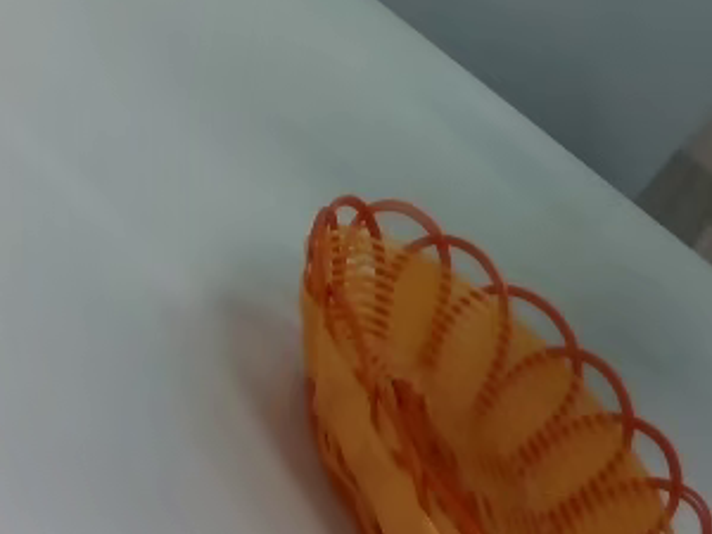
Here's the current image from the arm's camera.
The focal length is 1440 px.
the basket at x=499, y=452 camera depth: 20.0 in
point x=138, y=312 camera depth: 18.0 in
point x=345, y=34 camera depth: 30.4 in
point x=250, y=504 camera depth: 16.4 in
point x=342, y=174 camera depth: 24.7 in
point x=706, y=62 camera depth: 32.2 in
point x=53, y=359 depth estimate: 16.3 in
